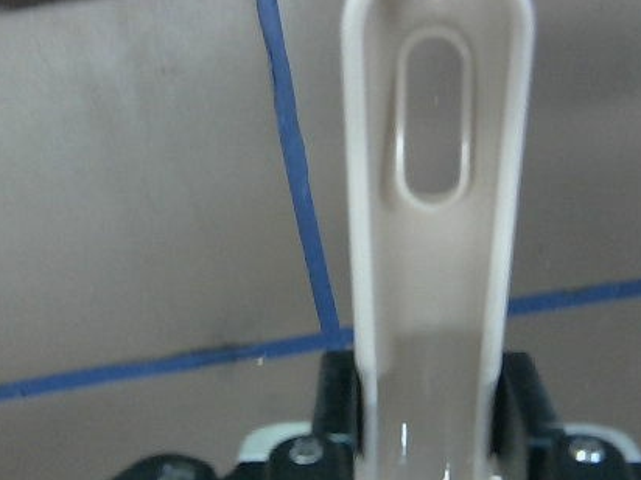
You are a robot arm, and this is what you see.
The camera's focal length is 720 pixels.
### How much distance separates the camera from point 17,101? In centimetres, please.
That's 35.5 cm.

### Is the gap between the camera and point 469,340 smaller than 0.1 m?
Nope.

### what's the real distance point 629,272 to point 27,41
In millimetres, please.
roughly 309 mm

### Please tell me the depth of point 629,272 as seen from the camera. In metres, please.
Looks like 0.343 m.

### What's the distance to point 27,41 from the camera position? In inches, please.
Roughly 13.7 in.

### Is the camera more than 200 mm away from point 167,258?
Yep.

